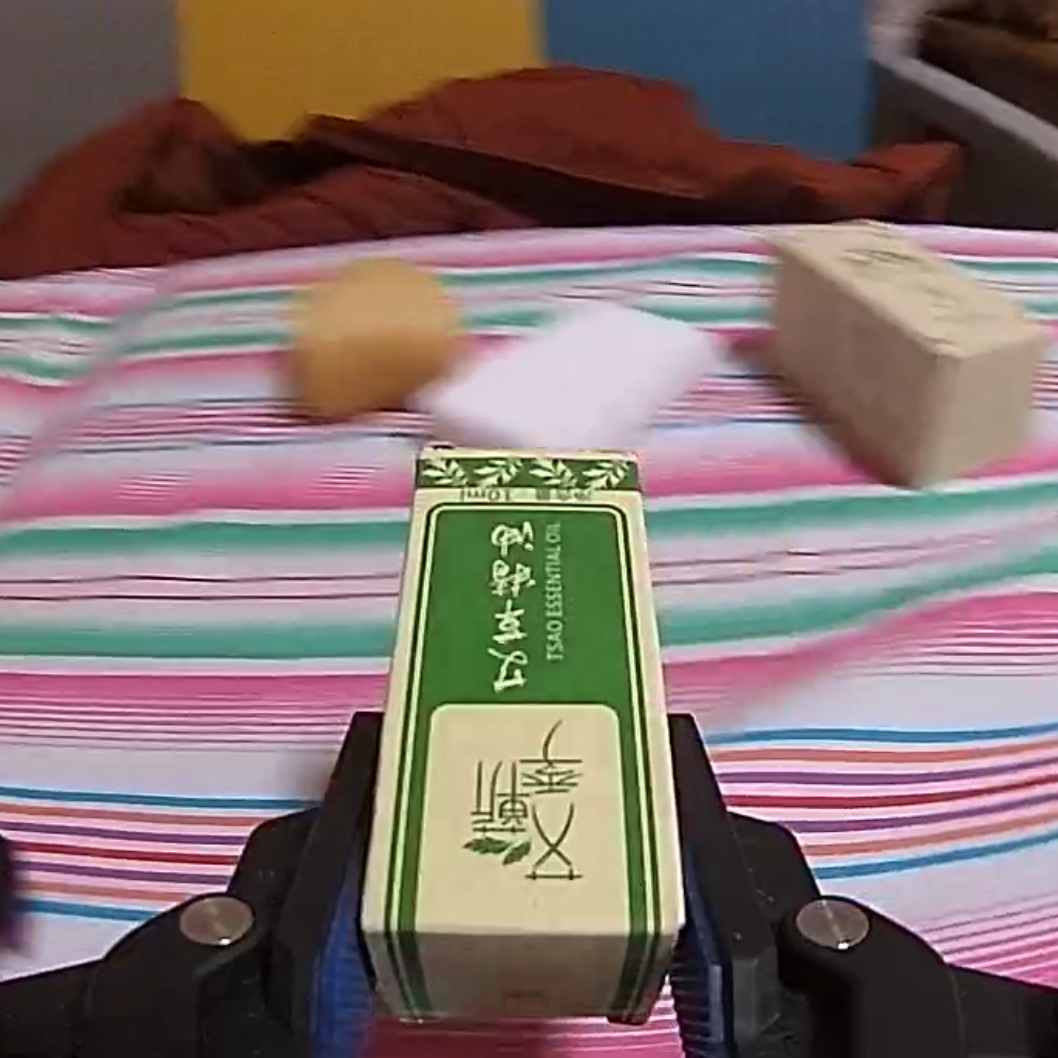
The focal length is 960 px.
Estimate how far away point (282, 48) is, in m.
0.90
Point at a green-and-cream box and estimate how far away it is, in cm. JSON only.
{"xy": [526, 891], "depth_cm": 8.4}
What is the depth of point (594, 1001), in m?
0.09
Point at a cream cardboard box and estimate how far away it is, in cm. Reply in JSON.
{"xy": [913, 361], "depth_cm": 26.4}
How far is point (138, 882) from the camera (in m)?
0.17
